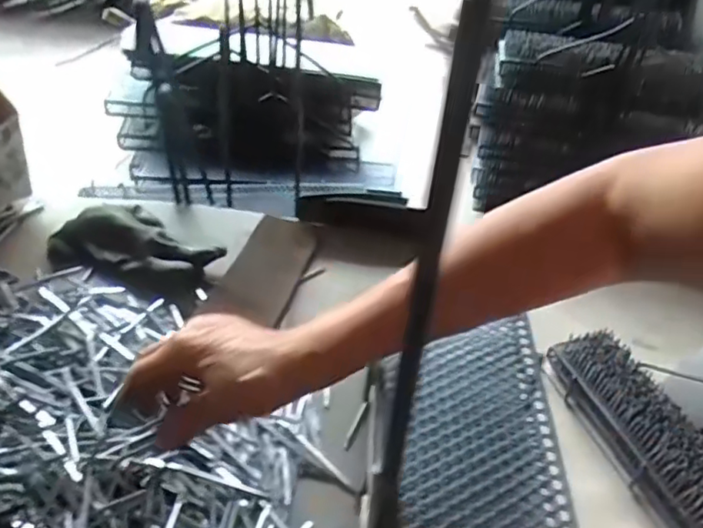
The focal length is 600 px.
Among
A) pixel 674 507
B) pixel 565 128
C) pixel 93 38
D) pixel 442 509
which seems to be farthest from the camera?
pixel 93 38

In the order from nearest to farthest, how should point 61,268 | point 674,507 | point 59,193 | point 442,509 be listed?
point 442,509 → point 61,268 → point 674,507 → point 59,193

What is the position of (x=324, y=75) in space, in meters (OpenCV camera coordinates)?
(-0.060, -0.425, 1.353)

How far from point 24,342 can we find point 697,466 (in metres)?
1.032

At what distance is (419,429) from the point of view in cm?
47.1

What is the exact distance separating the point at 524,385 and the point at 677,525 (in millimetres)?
703

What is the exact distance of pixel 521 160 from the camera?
166.5cm

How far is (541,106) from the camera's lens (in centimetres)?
158.9

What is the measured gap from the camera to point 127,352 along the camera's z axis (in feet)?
1.907

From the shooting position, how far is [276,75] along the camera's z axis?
4.488 ft

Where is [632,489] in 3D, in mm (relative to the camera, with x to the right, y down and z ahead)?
(512, 410, 1095)

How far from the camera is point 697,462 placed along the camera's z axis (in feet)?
3.346

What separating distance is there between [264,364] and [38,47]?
8.251 feet

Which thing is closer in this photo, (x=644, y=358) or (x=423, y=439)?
(x=423, y=439)

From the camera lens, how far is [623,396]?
44.77 inches

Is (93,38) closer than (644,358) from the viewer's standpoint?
No

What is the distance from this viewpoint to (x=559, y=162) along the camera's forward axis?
1.654 metres

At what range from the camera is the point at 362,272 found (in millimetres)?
736

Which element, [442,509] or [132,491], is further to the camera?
[132,491]

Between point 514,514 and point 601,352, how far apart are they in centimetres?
86.7

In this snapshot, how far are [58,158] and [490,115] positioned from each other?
1331mm

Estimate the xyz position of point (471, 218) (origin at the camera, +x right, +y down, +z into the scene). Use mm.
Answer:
(362, -138, 1808)

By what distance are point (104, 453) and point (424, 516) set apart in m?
0.261
